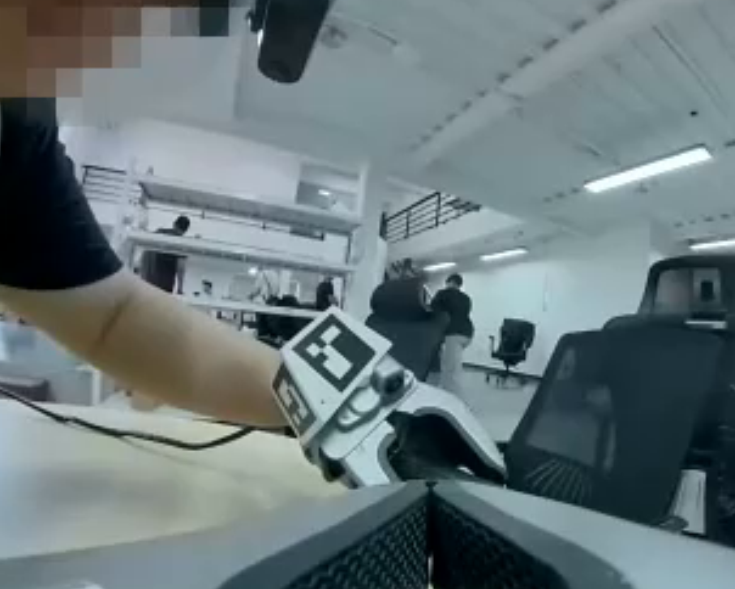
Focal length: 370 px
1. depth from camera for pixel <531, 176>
380.9 centimeters
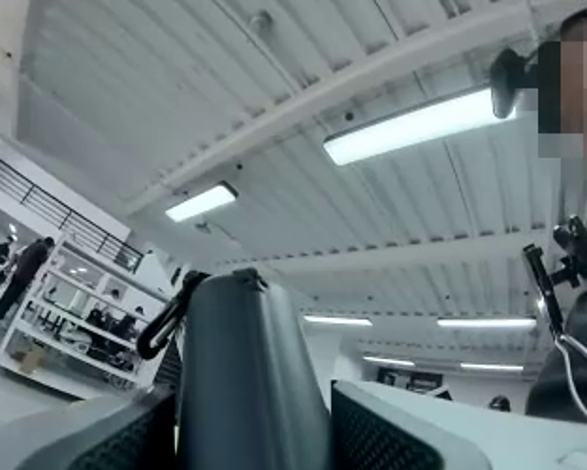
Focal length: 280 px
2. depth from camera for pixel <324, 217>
300.4 centimeters
